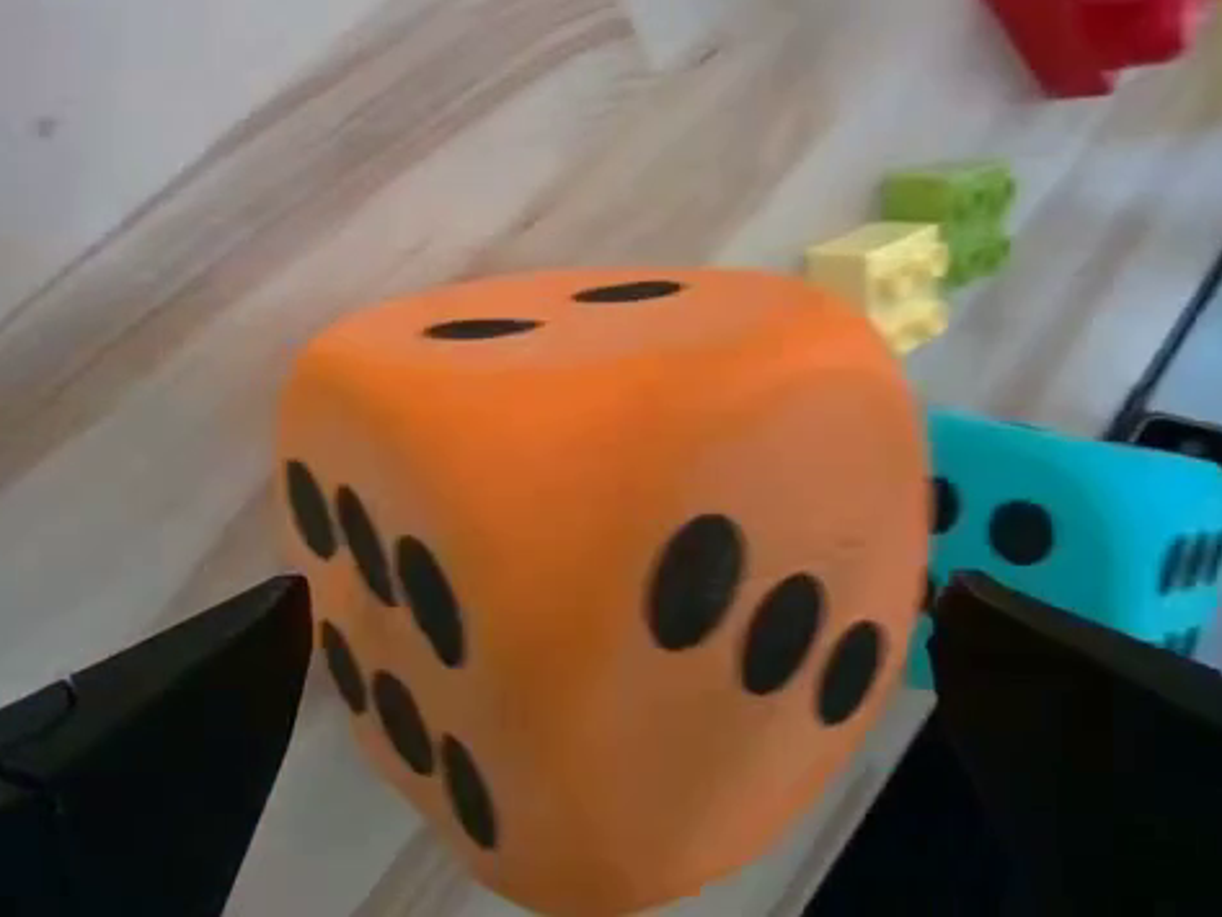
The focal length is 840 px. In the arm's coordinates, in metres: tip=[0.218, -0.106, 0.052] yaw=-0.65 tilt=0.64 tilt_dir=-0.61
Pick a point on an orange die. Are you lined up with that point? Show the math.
Orange die: pixel (598, 569)
Spot straight below the gripper: (619, 606)
Error right in the image ≈ -0.014 m
Error up in the image ≈ 0.013 m
Image right, in the arm's axes = (cos(yaw), sin(yaw)) = (cos(-0.65), sin(-0.65)) = (0.796, -0.605)
Image up, in the arm's axes = (-sin(yaw), cos(yaw)) = (0.605, 0.796)
Move = error right × image right + error up × image up = -0.014 × (0.796, -0.605) + 0.013 × (0.605, 0.796) = (-0.003, 0.019) m
Target = tip + move = (0.218, -0.106) + (-0.003, 0.019) = (0.215, -0.087) m
Distance to move = √((-0.003)² + 0.019²) = 0.019 m
Lined up (within 0.02 m)? 0.019 < 0.02, so yes
